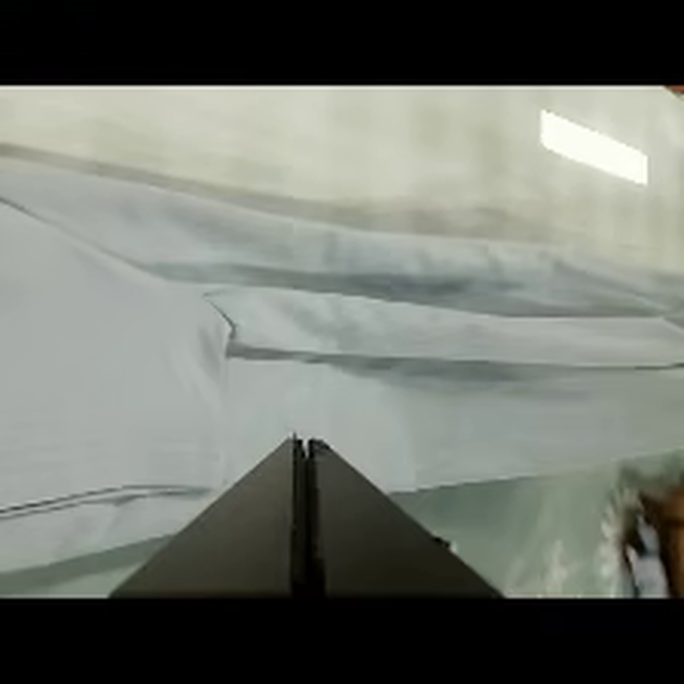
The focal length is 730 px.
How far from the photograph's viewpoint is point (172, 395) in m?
0.358

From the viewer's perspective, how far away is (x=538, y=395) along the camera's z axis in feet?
1.919

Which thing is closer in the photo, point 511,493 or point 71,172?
point 71,172

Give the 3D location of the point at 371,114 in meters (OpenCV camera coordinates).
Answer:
(0.033, -0.153, 0.468)

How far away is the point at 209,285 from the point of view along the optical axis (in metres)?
0.377

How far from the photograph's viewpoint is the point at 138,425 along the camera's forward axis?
1.132 feet

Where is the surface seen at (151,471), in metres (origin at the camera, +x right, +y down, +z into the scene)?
(-0.079, 0.056, 0.347)

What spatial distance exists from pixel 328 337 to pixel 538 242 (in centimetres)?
24.5

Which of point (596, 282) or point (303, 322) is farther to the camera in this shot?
point (596, 282)

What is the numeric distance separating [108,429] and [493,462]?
309mm

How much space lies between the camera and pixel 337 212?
1.449 feet

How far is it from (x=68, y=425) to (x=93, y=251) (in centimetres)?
8.0

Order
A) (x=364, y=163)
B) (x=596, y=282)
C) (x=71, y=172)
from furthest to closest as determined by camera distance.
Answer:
(x=596, y=282), (x=364, y=163), (x=71, y=172)

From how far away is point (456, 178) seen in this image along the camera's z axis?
52.3 centimetres

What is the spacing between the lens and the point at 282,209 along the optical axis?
0.413 metres

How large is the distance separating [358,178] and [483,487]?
0.240 m

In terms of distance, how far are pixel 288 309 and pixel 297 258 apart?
0.031 metres

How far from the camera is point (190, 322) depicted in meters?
0.368

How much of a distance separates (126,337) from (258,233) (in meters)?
0.099

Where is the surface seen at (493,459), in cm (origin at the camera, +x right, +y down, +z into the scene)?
(12.9, 7.8, 54.2)

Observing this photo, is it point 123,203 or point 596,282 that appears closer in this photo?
point 123,203

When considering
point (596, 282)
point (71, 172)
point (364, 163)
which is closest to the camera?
point (71, 172)

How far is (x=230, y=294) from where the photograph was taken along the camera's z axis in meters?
0.386
